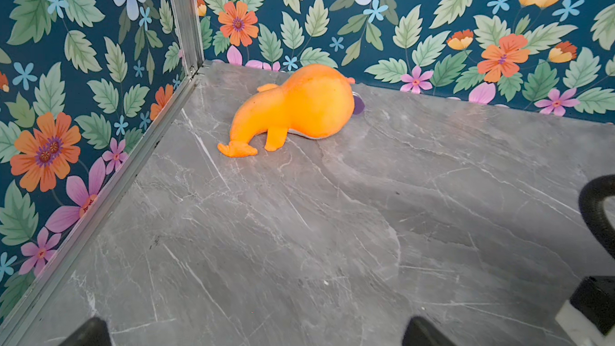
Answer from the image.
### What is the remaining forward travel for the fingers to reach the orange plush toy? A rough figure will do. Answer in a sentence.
Projected onto the approach axis, the distance from the fingertips to the orange plush toy comes to 38 centimetres.

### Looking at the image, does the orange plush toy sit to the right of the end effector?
Yes.

